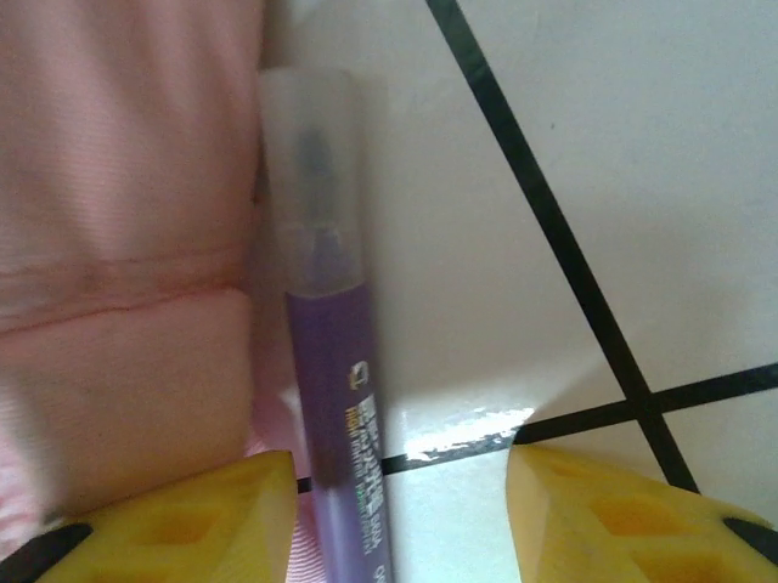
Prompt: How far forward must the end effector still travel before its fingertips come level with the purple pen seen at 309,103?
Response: 0.013 meters

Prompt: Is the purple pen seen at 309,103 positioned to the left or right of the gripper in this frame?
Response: Left

